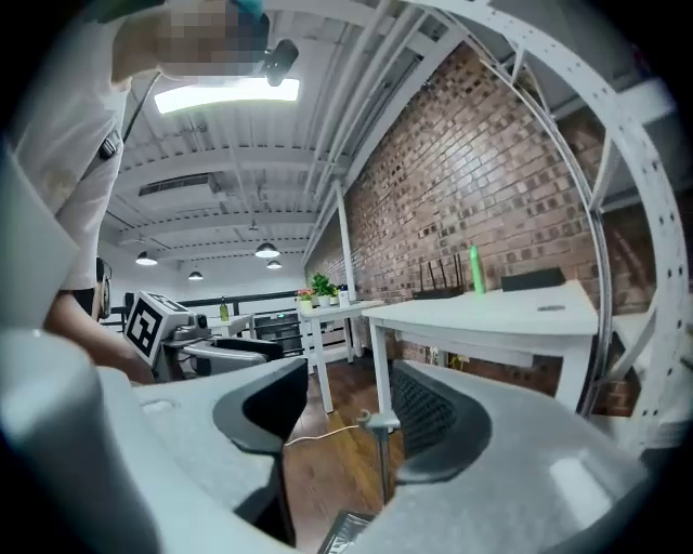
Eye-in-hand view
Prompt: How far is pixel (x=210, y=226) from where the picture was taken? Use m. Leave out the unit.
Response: 2.90

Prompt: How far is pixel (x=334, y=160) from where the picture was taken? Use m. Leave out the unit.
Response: 1.87

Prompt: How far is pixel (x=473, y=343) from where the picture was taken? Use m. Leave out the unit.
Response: 0.33

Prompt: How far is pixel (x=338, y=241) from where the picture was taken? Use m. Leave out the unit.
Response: 2.79

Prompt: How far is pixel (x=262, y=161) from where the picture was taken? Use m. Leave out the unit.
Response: 1.74

